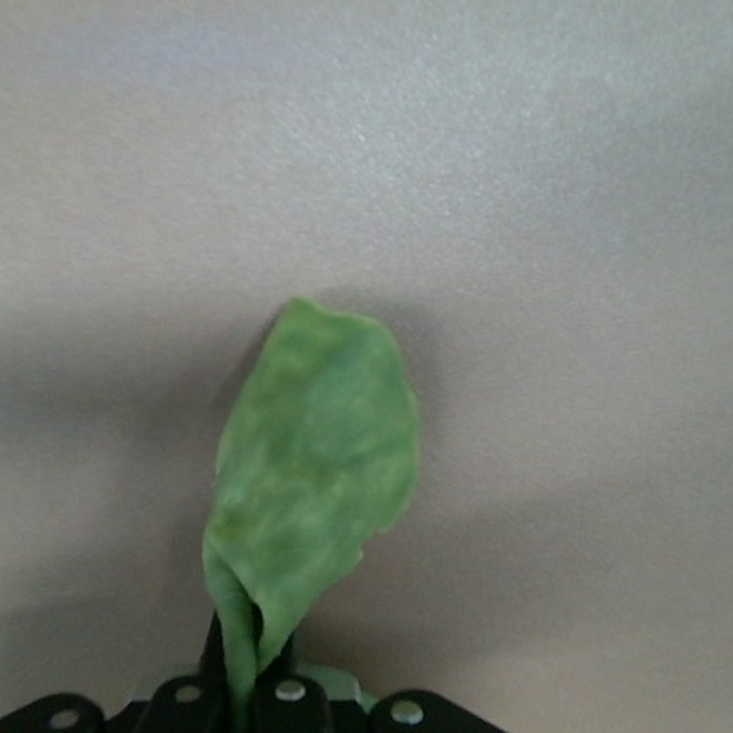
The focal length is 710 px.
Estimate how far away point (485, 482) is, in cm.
16.0
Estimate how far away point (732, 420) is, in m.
0.158
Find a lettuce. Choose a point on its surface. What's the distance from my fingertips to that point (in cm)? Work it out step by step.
Where the fingertips would meet: at (256, 631), depth ≈ 16.4 cm
Lettuce: at (316, 464), depth ≈ 14.2 cm
Ahead = object depth − fingertip depth = 14.2 − 16.4 = -2.2 cm
Right of the fingertips ≈ 1.3 cm
Down from the fingertips ≈ -4.2 cm
Straight-line distance = √(ahead² + right² + down²) = √((-2.2)² + 1.3² + (-4.2)²) = 4.9 cm
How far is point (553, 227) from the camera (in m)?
0.151
